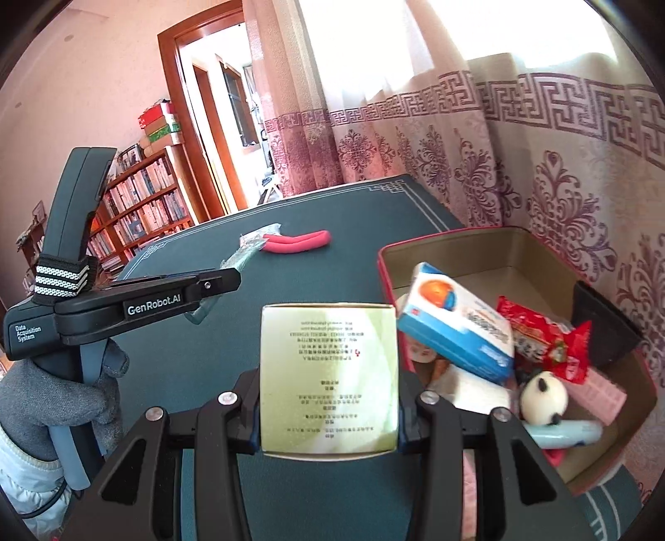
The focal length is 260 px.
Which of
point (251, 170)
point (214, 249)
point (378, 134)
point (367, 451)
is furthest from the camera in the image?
point (251, 170)

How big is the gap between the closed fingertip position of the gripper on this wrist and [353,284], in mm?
178

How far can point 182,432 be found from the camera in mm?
62

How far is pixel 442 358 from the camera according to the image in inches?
6.75

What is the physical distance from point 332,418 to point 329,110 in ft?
2.727

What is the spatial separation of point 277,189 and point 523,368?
3773 millimetres

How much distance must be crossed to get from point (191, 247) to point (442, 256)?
1.683ft

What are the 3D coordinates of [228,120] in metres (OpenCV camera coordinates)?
(-1.197, -1.970, 2.444)

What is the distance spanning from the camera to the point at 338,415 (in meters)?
0.072

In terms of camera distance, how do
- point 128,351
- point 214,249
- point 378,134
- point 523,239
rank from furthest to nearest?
1. point 378,134
2. point 214,249
3. point 128,351
4. point 523,239

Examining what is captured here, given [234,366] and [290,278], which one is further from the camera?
[290,278]

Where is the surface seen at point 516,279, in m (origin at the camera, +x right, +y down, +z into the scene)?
(0.214, -0.005, 0.231)

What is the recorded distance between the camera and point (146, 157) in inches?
50.68

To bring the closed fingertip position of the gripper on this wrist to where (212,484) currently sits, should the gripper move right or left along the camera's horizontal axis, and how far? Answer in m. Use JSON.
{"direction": "left", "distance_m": 0.029}

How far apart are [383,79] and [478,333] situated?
0.525 metres

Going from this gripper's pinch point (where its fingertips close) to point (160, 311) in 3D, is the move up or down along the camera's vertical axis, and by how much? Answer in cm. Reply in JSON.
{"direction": "up", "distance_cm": 2.3}

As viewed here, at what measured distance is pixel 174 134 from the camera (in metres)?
1.243

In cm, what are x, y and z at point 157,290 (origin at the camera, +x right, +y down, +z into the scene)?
(-8.4, 0.3, 10.6)

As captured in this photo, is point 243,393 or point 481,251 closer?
point 243,393

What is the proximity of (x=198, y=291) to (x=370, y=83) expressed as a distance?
0.656m

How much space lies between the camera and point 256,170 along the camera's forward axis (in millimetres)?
3543

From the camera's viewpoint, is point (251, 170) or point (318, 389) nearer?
point (318, 389)

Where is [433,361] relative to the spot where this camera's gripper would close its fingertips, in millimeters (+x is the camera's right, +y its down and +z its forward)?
(82, 24, 53)

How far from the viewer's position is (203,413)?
66mm

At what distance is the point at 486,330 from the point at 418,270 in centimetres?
6.2

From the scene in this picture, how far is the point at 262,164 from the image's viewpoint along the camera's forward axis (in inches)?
151.78

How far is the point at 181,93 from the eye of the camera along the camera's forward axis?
1.144m
